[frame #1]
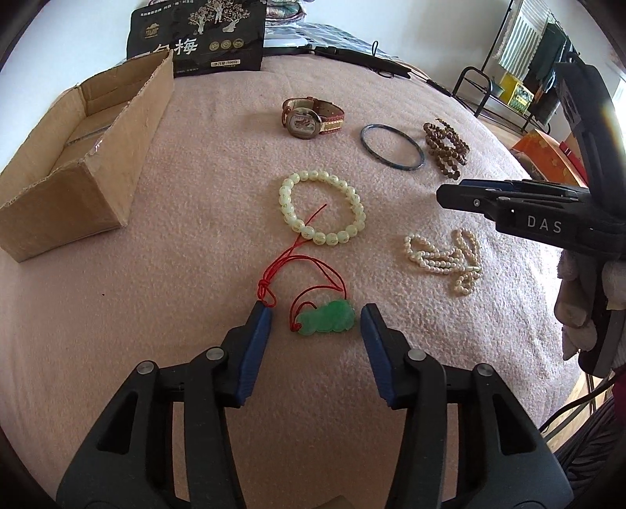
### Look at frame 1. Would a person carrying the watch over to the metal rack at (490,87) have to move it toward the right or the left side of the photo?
Right

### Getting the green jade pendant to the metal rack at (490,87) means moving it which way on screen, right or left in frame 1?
Right

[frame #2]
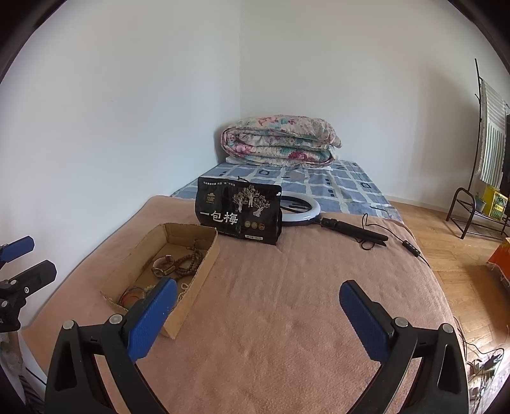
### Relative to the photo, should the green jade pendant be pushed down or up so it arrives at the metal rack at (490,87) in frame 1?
Up

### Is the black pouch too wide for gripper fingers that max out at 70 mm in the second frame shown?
Yes

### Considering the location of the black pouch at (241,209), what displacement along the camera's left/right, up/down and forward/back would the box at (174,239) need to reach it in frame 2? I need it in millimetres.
Right by 178 mm / up by 79 mm / forward by 15 mm

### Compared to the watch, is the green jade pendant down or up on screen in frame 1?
Down

